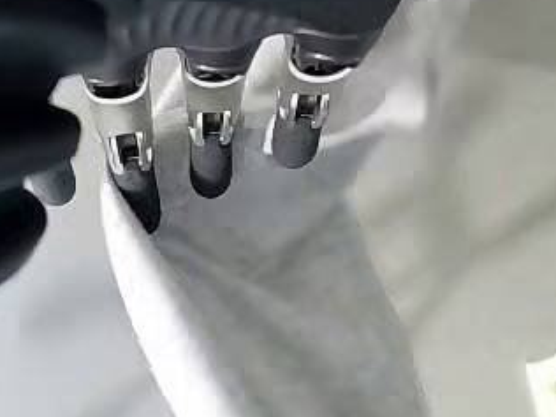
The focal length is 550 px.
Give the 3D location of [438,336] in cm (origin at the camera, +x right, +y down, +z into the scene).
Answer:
(19.0, 15.7, 72.8)

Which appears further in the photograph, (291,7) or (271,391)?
(271,391)

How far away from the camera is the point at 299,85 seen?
0.408 ft

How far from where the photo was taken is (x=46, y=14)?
58 millimetres

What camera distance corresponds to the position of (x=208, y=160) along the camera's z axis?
13.1 cm

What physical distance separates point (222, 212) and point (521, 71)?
0.618 metres

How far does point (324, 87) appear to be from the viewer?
0.413 ft

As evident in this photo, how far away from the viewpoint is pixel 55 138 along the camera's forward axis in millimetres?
68

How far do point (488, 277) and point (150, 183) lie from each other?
66.1 cm

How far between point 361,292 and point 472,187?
1.839 ft

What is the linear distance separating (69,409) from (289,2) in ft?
2.219

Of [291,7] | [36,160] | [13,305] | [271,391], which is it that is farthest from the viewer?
[13,305]

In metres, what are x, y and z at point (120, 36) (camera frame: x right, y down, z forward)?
(-0.022, -0.024, 0.076)

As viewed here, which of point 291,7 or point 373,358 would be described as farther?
point 373,358

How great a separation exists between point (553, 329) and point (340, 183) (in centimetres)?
67.1

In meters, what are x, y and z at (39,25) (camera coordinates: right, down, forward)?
(-0.026, -0.020, 0.058)

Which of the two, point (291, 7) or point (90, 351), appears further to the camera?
point (90, 351)

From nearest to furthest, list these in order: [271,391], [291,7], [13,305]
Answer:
[291,7]
[271,391]
[13,305]

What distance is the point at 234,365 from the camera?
0.127m

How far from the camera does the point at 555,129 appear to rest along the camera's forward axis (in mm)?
704

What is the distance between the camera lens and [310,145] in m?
0.145

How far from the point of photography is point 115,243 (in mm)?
128
